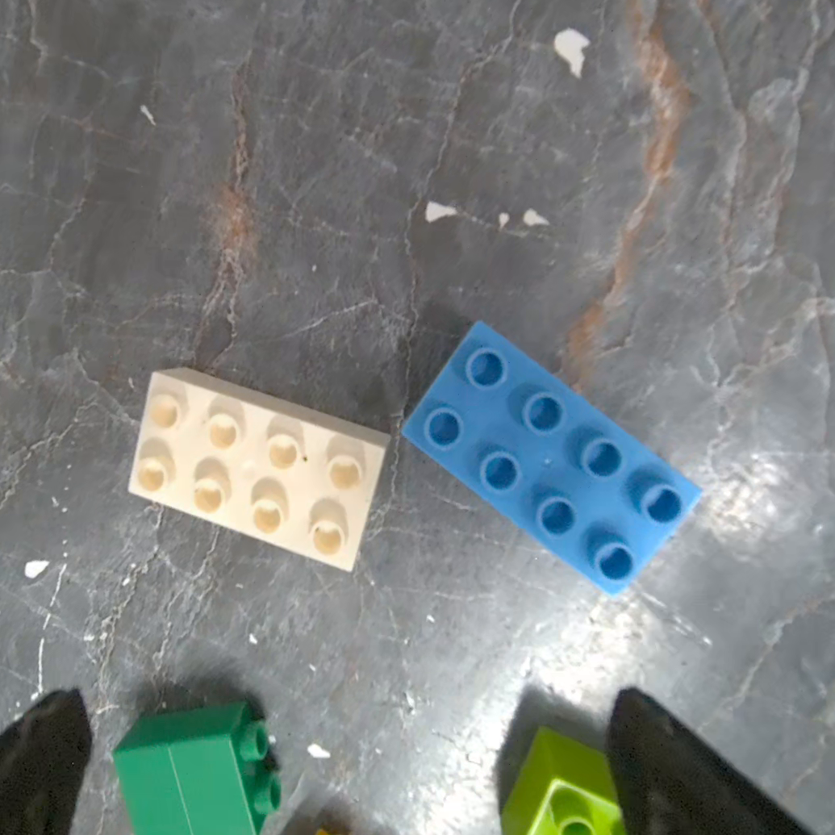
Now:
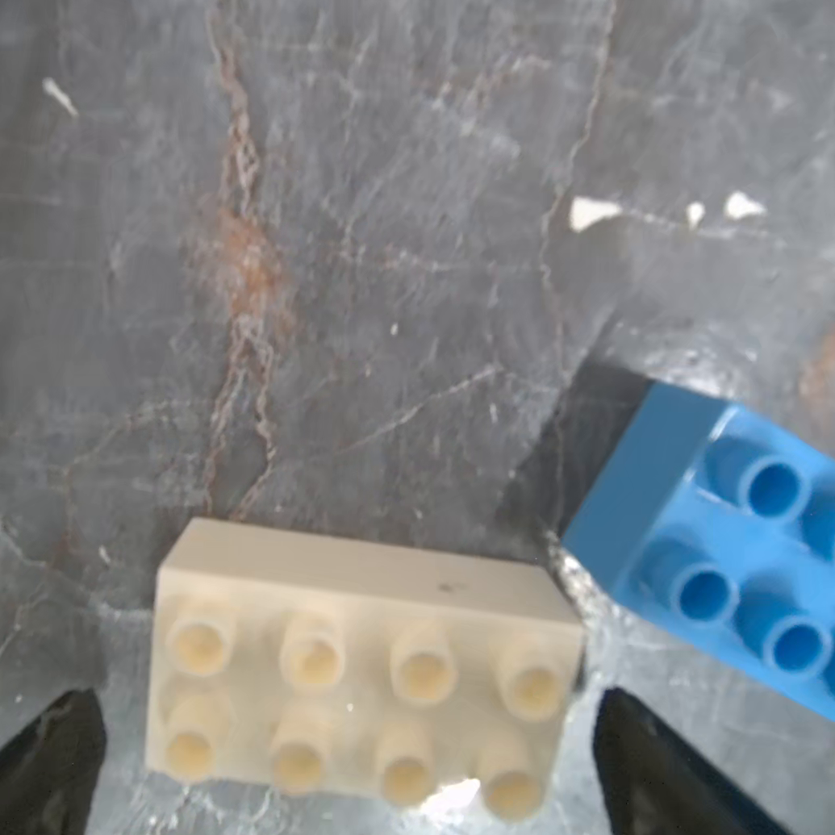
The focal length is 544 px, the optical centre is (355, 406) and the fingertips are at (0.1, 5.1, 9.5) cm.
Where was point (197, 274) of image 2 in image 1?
[206, 221]
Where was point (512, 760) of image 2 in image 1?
[332, 521]
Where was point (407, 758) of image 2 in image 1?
[269, 507]
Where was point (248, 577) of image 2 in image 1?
[199, 385]
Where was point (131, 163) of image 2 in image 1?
[179, 154]
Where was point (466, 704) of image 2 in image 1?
[307, 480]
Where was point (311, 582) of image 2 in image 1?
[232, 395]
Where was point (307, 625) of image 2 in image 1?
[223, 413]
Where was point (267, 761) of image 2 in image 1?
[193, 497]
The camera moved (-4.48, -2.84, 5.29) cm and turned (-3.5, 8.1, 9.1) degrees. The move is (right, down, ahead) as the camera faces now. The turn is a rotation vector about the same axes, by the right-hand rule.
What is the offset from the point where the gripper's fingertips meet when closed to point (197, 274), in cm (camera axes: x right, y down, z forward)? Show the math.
Same point in image 1: (206, 221)
Lens distortion: small
Corrected for the turn = (206, 221) rotated by (3.5, -8.1, -9.1) degrees = (82, 206)
Shift in x = 82 - 197 = -115 px
Pixels from centre = 82 - 355 = -273 px
Depth = (focal length * move right - pixels from centre * move ahead) / shift = (544 * (-4.48) - (-273) * 5.29) / (-115) = (-2437.12 - (-1444.17)) / (-115) = -992.95 / (-115) = 8.6 cm
Right of the camera = (x - centre x) * depth / focal length = (197 - 355) * 8.6 / 544 = -2.5 cm
Down from the camera = (y - centre y) * depth / focal length = (274 - 406) * 8.6 / 544 = -2.1 cm
Offset = (right, down, depth) - fingertips = (-2.5, -2.1, 8.6) - (0.1, 5.1, 9.5) = (-2.6, -7.2, -0.9) cm
Is that point where the fingertips would close? no
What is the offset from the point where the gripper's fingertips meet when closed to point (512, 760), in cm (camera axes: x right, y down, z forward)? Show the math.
Same point in image 1: (332, 521)
Lens distortion: small
Corrected for the turn = (332, 521) rotated by (3.5, -8.1, -9.1) degrees = (271, 496)
Shift in y = 496 - 760 = -264 px
Pixels from centre = 496 - 406 = 90 px
Depth = (focal length * move down - pixels from centre * move ahead) / shift = (544 * (-2.84) - 90 * 5.29) / (-264) = (-1544.96 - 476.1) / (-264) = -2021.06 / (-264) = 7.7 cm
Right of the camera ~ 2.2 cm
Down from the camera ~ 4.7 cm
Offset = (right, down, depth) - fingertips = (2.2, 4.7, 7.7) - (0.1, 5.1, 9.5) = (2.1, -0.4, -1.8) cm
Is that point where the fingertips would close? maybe
